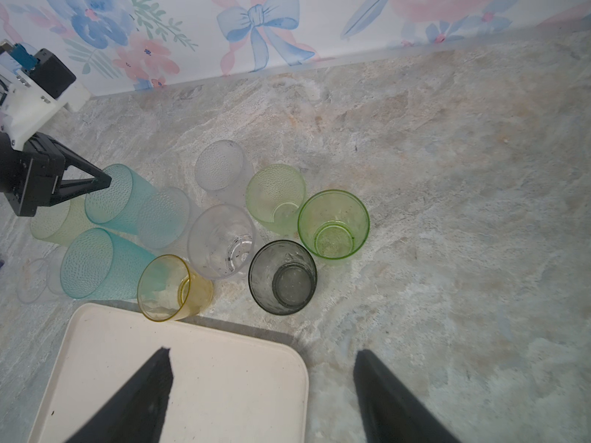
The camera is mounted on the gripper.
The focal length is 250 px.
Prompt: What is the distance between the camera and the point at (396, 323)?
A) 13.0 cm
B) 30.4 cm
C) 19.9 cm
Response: B)

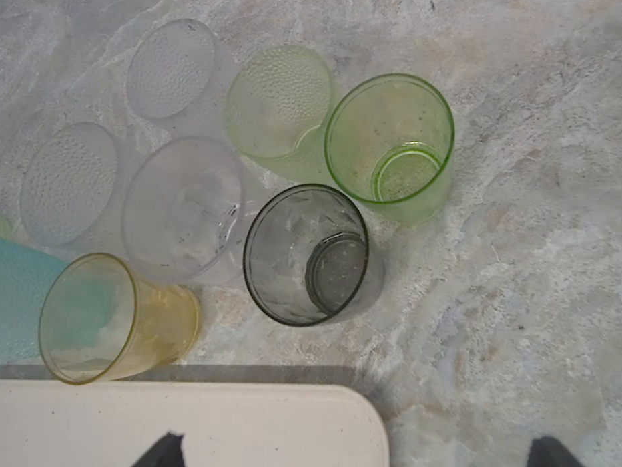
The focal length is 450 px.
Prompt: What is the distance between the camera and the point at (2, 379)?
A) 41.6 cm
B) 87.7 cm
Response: A)

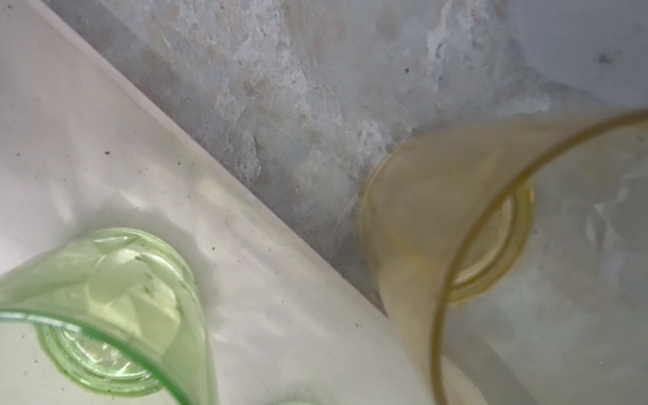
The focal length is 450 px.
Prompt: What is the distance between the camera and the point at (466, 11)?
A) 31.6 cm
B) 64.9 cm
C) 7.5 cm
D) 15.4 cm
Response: D)

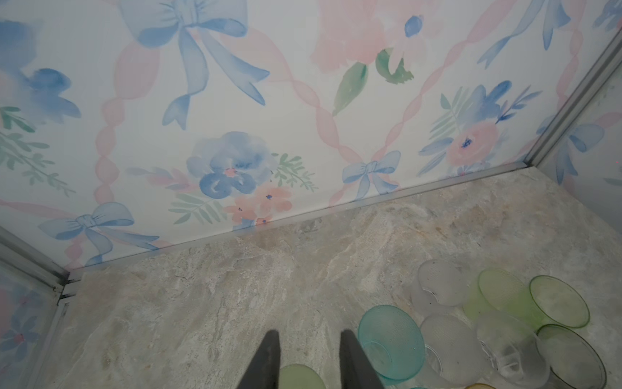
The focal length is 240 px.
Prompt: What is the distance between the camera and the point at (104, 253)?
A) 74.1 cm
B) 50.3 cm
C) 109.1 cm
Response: B)

